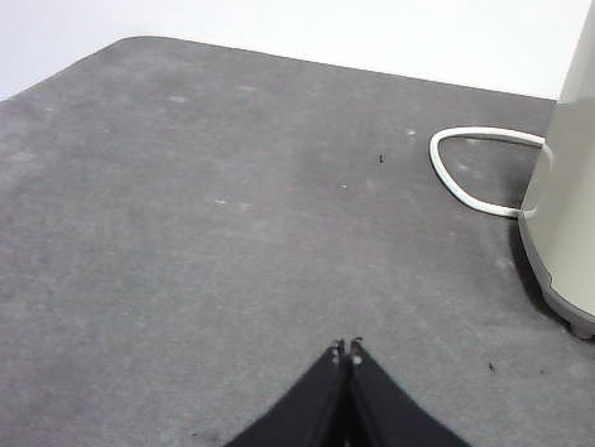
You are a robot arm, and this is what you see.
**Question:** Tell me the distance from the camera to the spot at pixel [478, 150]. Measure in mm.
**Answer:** 554 mm

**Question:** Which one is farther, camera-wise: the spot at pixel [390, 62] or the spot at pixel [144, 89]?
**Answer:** the spot at pixel [390, 62]

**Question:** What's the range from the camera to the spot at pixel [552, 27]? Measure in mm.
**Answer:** 699 mm

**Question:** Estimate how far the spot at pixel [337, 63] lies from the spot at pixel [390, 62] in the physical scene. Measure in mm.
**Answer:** 69 mm

